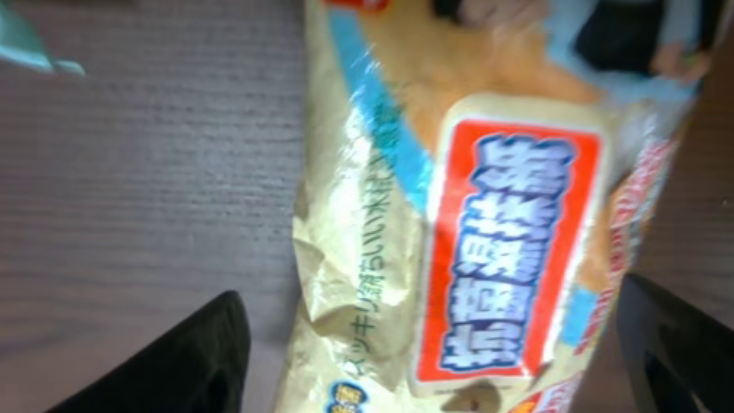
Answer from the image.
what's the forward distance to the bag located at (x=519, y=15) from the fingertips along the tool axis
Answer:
~3.6 cm
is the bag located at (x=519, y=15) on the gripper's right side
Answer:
yes
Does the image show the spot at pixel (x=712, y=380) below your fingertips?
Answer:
yes
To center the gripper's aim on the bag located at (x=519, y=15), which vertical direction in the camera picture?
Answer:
up
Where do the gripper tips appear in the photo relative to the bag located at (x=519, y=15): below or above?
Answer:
below
